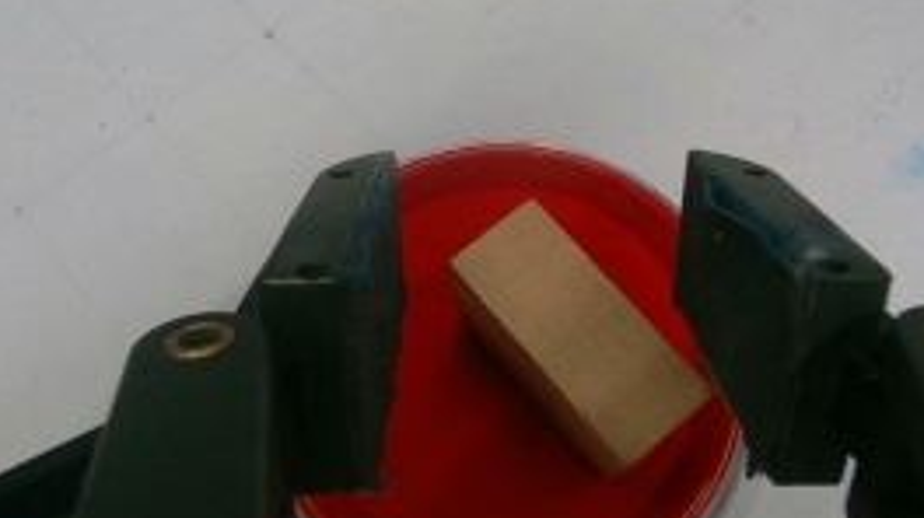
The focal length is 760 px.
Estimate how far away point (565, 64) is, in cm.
15.7
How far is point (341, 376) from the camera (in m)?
0.071
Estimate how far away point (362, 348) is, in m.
0.074
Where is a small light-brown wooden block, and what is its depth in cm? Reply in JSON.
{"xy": [575, 341], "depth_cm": 9.8}
